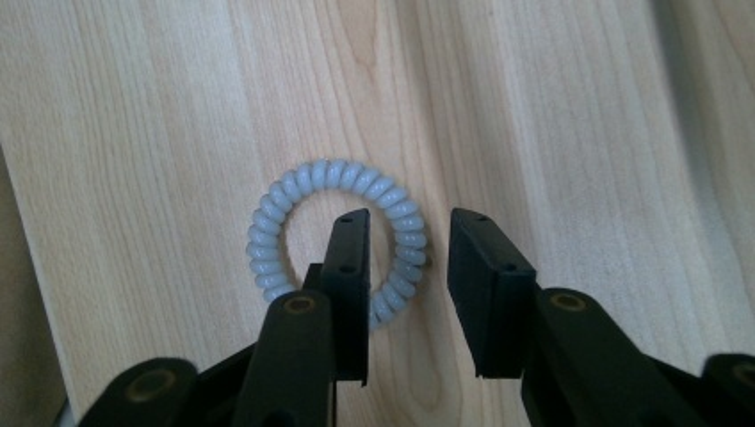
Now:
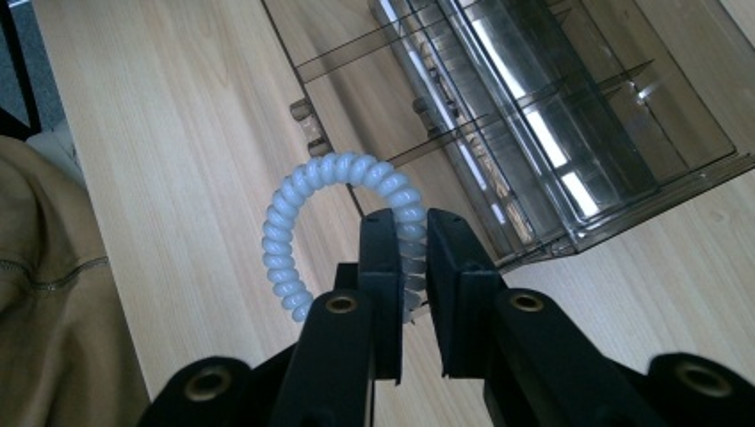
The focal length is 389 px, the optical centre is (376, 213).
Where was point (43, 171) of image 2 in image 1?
out of view
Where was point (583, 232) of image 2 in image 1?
moved
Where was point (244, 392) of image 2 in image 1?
on the gripper
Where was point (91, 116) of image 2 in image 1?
out of view
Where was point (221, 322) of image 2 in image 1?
[210, 209]
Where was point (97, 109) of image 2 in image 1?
out of view
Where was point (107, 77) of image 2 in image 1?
out of view
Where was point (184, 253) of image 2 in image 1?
[138, 39]
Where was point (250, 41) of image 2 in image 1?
out of view
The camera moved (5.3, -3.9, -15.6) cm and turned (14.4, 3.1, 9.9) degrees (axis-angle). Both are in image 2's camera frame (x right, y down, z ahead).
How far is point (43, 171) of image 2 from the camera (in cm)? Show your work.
Match in image 1: out of view, so can't triangulate
Estimated depth ~ 33.5 cm
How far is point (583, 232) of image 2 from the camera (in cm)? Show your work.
Match in image 1: it moved, so can't triangulate
Estimated depth ~ 17.6 cm
